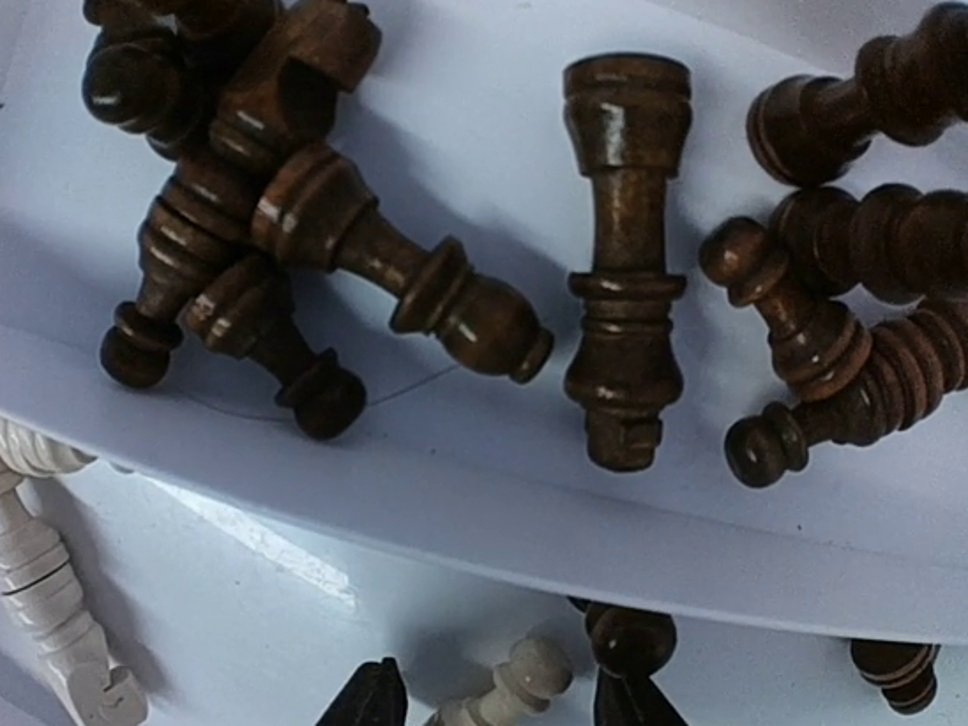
Q1. What offset, measured in the gripper's frame, separates the fingertips from the white plastic tray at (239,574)?
A1. left by 0.045 m, up by 0.016 m, forward by 0.009 m

Q2. what in-plane offset gets the end effector aligned with the small cream wooden pawn in the wrist cam view
A2. left by 0.001 m, down by 0.004 m

